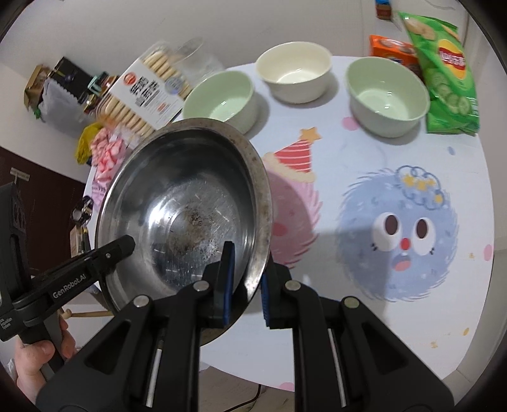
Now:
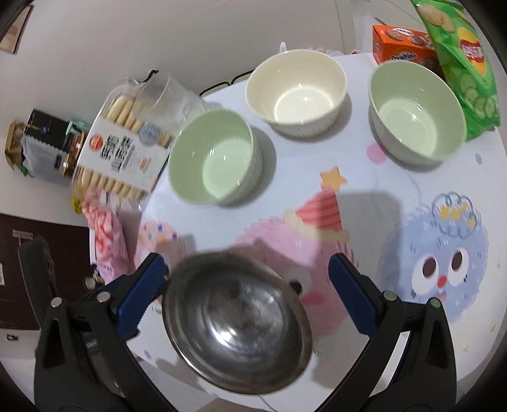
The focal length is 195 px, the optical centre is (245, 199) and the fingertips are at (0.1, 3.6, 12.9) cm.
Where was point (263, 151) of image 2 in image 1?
[260, 109]
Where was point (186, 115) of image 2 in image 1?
[208, 73]
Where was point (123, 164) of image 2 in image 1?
[145, 102]
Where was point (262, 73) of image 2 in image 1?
[271, 54]
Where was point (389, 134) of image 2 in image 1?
[359, 105]
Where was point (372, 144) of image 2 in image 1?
[348, 116]
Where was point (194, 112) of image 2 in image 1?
[215, 72]
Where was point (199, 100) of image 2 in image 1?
[222, 66]
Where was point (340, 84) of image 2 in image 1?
[326, 66]
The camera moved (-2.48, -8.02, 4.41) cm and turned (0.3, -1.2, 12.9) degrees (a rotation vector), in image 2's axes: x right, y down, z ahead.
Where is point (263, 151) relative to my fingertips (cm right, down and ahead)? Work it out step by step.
Match in image 1: (260, 109)
Lens distortion: too large to triangulate
Depth by eye ~ 23.9 cm
Right of the camera = (x - centre x) * depth / focal length = (263 - 245) * 23.9 / 195 = 2.2 cm
Down from the camera = (y - centre y) * depth / focal length = (151 - 199) * 23.9 / 195 = -5.9 cm
Offset = (right, down, depth) - fingertips = (2.2, -5.9, 23.9) - (0.1, 3.6, 12.9) = (2.1, -9.5, 11.0) cm
Between the fingers? no
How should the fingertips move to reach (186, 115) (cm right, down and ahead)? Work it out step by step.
Match in image 1: (208, 73)
Lens distortion: too large to triangulate
Depth by eye ~ 22.2 cm
Right of the camera ~ -7.4 cm
Down from the camera ~ -10.6 cm
Offset = (right, down, depth) - fingertips = (-7.4, -10.6, 22.2) - (0.1, 3.6, 12.9) = (-7.5, -14.2, 9.3) cm
Between the fingers? no
